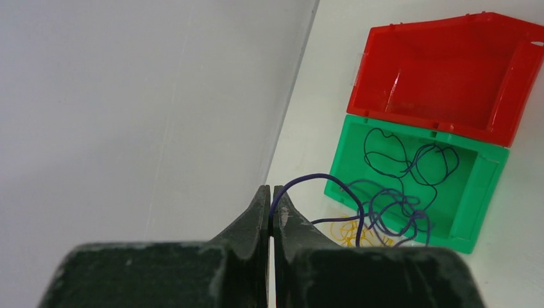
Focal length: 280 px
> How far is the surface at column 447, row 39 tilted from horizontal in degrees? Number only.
83
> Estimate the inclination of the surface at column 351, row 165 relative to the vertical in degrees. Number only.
8
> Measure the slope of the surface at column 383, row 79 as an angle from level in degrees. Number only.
88
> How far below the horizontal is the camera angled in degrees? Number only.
38
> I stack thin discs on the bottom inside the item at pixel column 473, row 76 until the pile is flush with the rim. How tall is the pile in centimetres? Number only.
7.8
